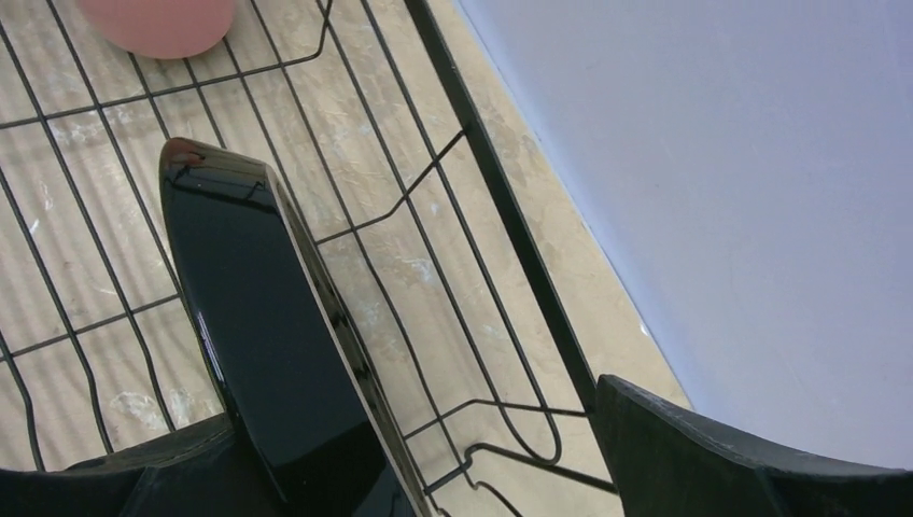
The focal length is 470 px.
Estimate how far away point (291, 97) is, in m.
0.323
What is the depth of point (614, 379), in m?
0.131
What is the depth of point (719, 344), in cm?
35.5
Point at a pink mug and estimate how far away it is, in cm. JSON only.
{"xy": [163, 29], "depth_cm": 25.5}
